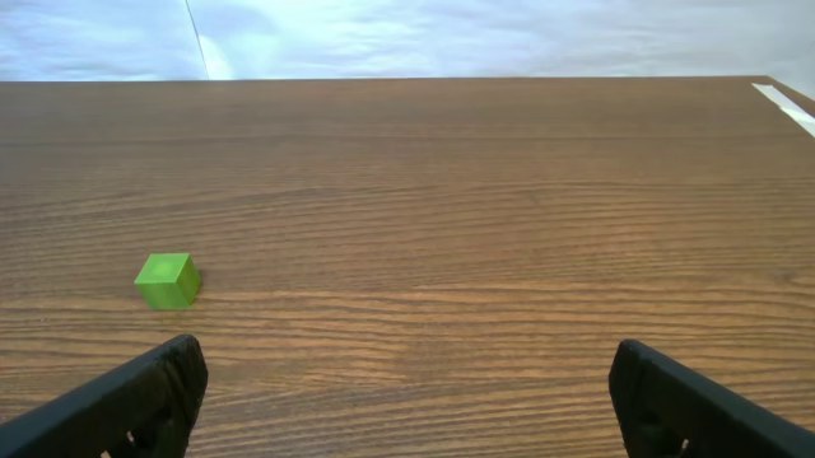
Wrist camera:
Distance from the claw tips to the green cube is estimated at 22.6 centimetres.
